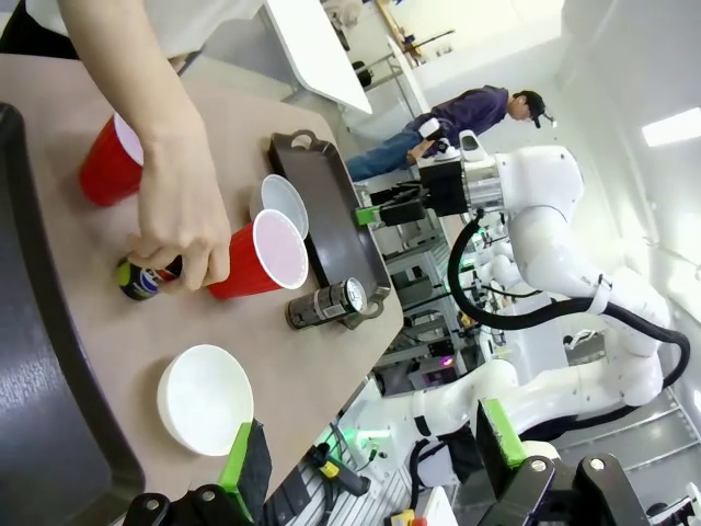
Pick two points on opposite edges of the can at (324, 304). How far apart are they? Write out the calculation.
Physical span ≈ 4.7 cm
Opposite edges: (320, 290), (330, 320)
Span in the image = √((330 - 320)² + (320 - 290)²) = 32 px
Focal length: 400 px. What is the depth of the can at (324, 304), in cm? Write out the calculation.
Depth = focal length · physical span / span in the image = 400 · 4.7 / 32 = 58.8 cm
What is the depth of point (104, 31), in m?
0.23
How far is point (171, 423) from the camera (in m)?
0.33
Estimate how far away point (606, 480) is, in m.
0.07
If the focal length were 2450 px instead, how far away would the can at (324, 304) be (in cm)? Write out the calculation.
Depth = focal length · physical span / span in the image = 2450 · 4.7 / 32 = 359.8 cm
